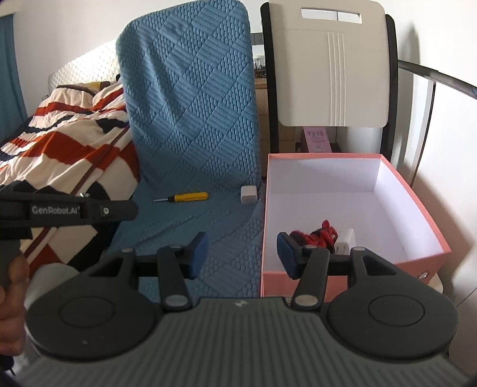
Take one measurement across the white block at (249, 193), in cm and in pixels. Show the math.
Actual span: about 5.2 cm
Edge pixels: (249, 185), (249, 204)
Span in the image = 204 - 185 = 19 px
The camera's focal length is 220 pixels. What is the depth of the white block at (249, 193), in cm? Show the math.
Distance from the camera = focal length * actual span / span in the image = 220 * 5.2 / 19 = 60.2 cm
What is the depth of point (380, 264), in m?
0.070
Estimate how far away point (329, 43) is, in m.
0.405
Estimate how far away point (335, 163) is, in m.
0.523
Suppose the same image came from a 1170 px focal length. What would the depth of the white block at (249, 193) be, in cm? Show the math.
Distance from the camera = focal length * actual span / span in the image = 1170 * 5.2 / 19 = 320.2 cm
